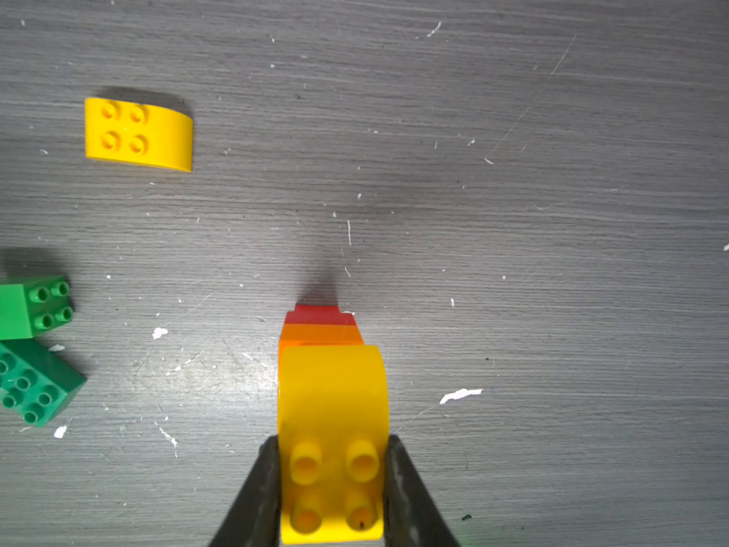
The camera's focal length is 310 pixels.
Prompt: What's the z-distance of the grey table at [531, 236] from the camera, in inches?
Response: around 9.3 inches

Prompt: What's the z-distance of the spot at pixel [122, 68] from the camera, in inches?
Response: around 7.2 inches

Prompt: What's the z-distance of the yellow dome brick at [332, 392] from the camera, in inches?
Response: around 3.4 inches

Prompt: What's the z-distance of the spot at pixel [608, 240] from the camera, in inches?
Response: around 9.7 inches

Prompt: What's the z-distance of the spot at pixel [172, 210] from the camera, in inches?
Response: around 7.8 inches

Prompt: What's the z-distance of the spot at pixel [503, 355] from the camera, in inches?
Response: around 9.7 inches

